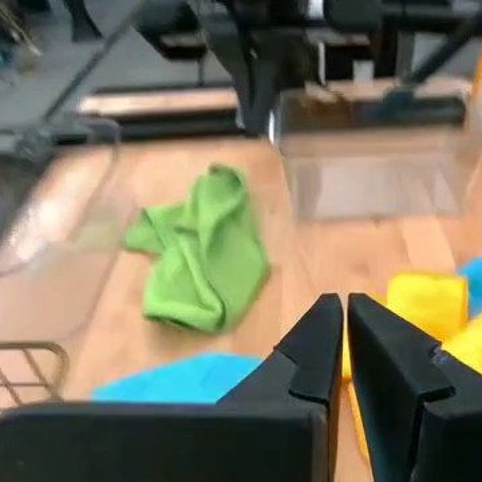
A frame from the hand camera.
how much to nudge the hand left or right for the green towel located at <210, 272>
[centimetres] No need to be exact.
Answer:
Left 10 centimetres
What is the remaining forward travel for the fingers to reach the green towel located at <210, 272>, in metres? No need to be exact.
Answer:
0.30 metres
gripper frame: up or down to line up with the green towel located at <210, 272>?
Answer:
Down
